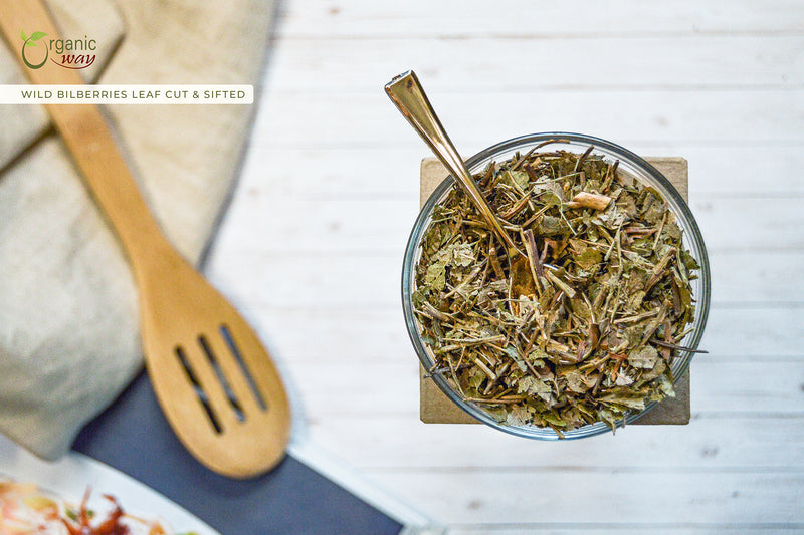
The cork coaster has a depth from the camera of 31.8 centimeters.
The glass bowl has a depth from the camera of 30.0 centimeters.
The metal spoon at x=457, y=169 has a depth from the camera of 27.4 centimeters.
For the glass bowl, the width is 11.2 centimeters.
